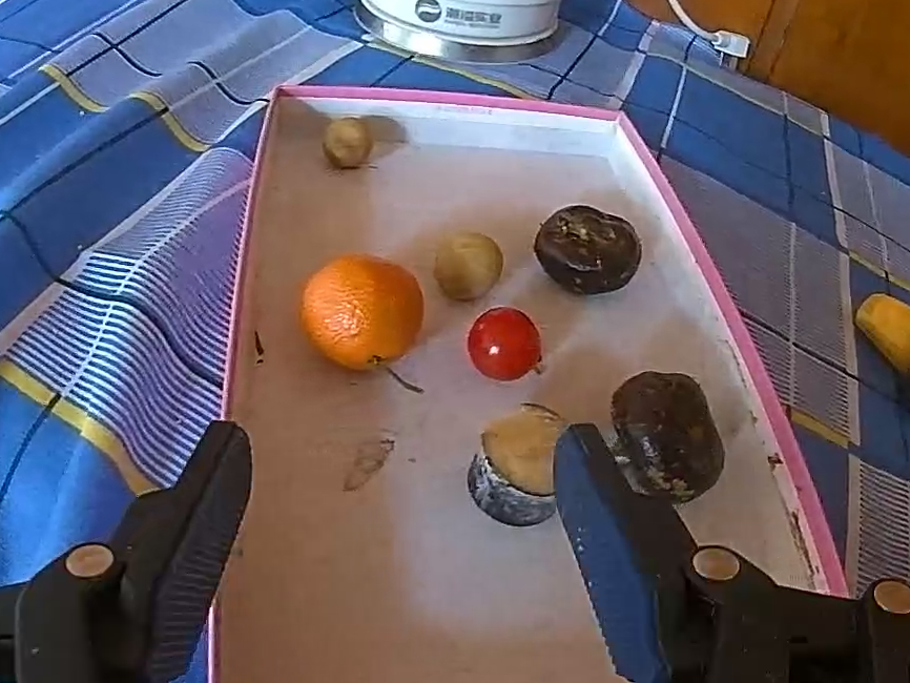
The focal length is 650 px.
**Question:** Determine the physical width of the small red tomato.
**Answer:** approx. 25 millimeters

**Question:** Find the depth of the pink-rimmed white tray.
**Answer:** approx. 160 millimeters

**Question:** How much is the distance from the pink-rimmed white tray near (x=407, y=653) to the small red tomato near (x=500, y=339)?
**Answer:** approx. 109 millimeters

